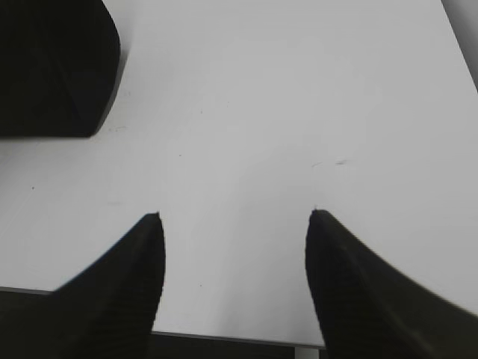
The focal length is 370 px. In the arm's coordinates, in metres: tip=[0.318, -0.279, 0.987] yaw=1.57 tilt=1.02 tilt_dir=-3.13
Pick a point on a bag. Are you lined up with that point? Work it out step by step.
Bag: at (52, 67)
Where the gripper would land if lowered straight down: (238, 344)
Error right in the picture ≈ -0.166 m
Error up in the picture ≈ 0.223 m
Picture right, in the arm's axes = (cos(yaw), sin(yaw)) = (cos(1.57), sin(1.57)) = (0.001, 1.000)
Picture up, in the arm's axes = (-sin(yaw), cos(yaw)) = (-1.000, 0.001)
Move = error right · picture right + error up · picture up = -0.166 · (0.001, 1.000) + 0.223 · (-1.000, 0.001) = (-0.223, -0.166) m
New position = tip + move = (0.318, -0.279) + (-0.223, -0.166) = (0.095, -0.445) m
Length of the move = √((-0.223)² + (-0.166)²) = 0.278 m
Lined up (within 0.02 m)? 0.278 ≥ 0.02, so no
